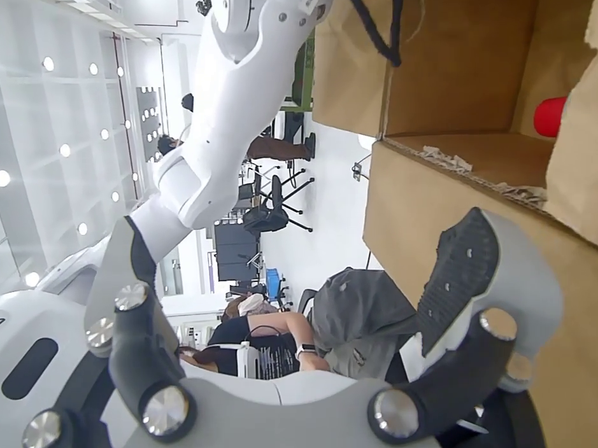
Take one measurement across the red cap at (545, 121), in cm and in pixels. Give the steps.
Real size ≈ 3.1 cm
Edge pixels: (542, 136), (552, 98)
Apparent size = sqrt((552 - 542)^2 + (136 - 98)^2) = 39 px
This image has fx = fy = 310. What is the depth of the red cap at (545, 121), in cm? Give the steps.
Depth = focal length * real size / apparent size = 310 * 3.1 / 39 = 24.6 cm
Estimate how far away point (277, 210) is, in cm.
327.0
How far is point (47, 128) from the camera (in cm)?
435.1
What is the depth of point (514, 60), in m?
0.295
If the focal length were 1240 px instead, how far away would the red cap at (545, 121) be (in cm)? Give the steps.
Depth = focal length * real size / apparent size = 1240 * 3.1 / 39 = 98.6 cm
